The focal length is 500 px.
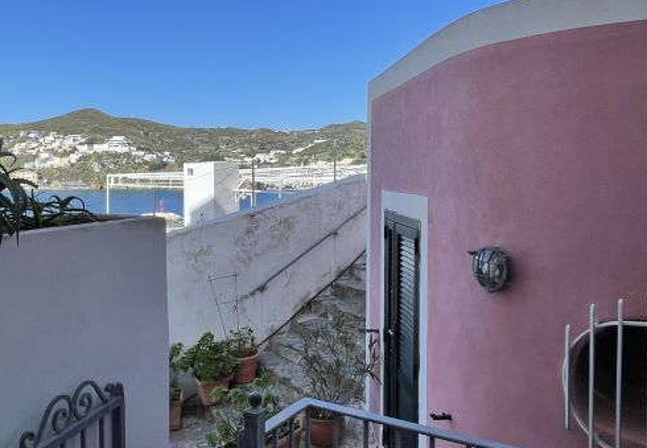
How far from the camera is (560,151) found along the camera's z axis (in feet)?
6.66

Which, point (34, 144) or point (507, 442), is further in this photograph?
point (34, 144)

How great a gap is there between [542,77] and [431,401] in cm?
189

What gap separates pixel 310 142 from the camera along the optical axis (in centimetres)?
966

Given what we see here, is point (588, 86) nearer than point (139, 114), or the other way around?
point (588, 86)

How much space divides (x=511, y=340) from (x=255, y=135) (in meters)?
7.75

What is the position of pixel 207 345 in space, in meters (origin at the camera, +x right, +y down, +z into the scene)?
(-1.25, 1.30, 5.36)

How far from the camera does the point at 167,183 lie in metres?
6.28

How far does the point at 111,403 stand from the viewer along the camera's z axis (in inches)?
78.9

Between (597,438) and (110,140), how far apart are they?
5.06 m

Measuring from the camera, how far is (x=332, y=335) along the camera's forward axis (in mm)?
5422

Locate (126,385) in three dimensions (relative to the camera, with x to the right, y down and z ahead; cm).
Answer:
(-87, 71, 219)

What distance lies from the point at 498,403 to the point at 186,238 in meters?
4.07

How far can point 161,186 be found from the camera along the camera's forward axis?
19.4 ft

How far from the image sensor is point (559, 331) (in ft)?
6.85

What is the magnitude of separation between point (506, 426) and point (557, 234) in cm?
91

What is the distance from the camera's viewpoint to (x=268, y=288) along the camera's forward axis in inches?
251

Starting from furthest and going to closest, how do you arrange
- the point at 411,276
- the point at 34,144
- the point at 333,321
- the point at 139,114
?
the point at 139,114, the point at 333,321, the point at 411,276, the point at 34,144

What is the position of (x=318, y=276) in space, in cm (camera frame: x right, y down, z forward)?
(-7, 71, 683)

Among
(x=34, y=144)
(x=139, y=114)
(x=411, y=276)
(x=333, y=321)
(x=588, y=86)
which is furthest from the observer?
(x=139, y=114)

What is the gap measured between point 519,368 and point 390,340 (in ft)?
5.63

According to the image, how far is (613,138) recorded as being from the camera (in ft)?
6.24
